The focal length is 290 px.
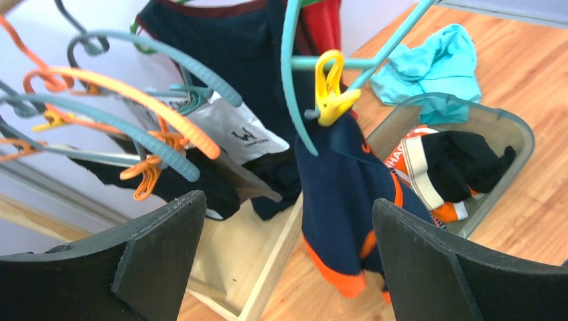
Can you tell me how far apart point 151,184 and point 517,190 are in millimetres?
590

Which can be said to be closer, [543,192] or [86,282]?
[86,282]

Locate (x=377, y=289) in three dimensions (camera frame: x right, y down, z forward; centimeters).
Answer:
(15.7, 22.4, 51.2)

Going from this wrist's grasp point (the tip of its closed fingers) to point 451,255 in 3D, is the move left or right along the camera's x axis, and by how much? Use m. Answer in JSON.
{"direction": "right", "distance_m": 0.044}

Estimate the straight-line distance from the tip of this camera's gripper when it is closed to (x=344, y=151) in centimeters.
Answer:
8.1

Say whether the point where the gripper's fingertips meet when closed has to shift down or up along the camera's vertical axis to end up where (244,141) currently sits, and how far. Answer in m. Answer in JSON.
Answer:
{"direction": "up", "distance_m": 0.051}

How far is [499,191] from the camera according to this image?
0.446 m

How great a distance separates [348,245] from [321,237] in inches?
1.02

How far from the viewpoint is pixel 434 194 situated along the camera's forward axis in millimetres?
531

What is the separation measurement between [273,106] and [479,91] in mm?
455

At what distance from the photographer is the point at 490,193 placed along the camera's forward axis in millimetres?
449

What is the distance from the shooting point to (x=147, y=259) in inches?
3.54

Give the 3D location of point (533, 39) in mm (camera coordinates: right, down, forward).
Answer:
(578, -293, 676)

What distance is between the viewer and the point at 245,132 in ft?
1.332

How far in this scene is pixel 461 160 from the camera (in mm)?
495

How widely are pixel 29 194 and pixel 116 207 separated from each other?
0.207m

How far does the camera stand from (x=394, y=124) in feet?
2.064

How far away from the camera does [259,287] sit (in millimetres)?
548

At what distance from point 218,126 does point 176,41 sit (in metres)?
0.244

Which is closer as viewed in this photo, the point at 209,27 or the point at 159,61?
the point at 209,27

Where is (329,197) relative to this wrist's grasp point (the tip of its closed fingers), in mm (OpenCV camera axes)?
(34, 10, 89)

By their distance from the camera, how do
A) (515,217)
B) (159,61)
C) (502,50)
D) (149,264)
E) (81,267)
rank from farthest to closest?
(502,50), (159,61), (515,217), (149,264), (81,267)

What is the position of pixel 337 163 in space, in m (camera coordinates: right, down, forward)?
(0.037, 0.000, 0.217)

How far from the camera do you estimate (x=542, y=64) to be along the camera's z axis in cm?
63.0

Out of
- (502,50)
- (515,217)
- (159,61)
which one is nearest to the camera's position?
(515,217)

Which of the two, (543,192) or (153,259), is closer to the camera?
(153,259)

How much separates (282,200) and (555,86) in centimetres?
61.8
